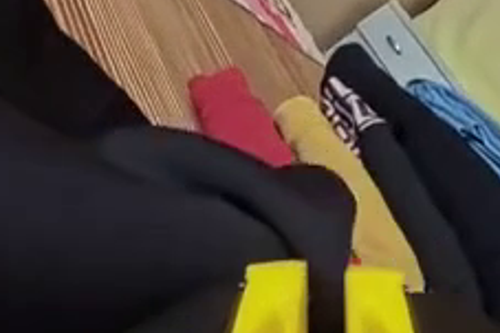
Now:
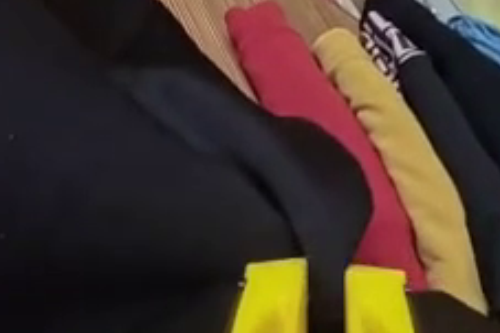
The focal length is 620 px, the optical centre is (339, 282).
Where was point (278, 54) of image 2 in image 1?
[241, 122]
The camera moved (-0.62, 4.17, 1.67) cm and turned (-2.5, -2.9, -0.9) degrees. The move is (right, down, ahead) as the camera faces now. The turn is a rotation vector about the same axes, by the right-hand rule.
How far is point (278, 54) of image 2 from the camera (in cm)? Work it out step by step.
Same point in image 1: (241, 122)
Lens distortion: too large to triangulate
Depth ~ 64.4 cm
